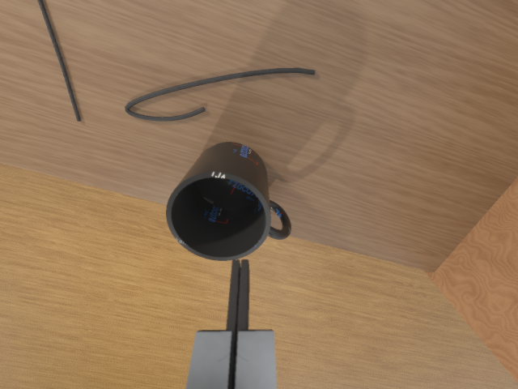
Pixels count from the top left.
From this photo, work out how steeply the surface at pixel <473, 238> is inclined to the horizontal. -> Approx. 90°.
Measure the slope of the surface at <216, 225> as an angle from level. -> Approx. 90°.
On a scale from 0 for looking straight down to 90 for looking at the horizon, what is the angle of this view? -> Approx. 27°.
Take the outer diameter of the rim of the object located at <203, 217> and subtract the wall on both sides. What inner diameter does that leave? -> Approx. 81mm.
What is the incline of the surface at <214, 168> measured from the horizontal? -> Approx. 89°.
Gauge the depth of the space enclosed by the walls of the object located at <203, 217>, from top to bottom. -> Approx. 86mm.
